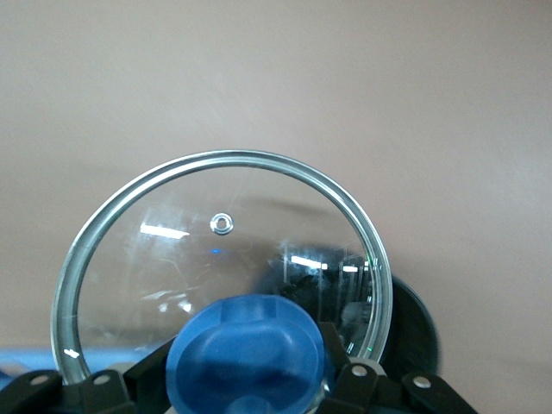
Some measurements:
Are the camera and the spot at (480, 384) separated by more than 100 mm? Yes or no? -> Yes.
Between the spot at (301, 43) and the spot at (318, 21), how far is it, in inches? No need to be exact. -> 1 in.
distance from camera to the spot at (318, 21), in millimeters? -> 319 mm.
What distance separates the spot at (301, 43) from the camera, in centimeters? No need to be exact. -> 32 cm.
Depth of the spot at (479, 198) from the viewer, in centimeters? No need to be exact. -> 34 cm.
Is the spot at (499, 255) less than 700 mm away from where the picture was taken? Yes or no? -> Yes.
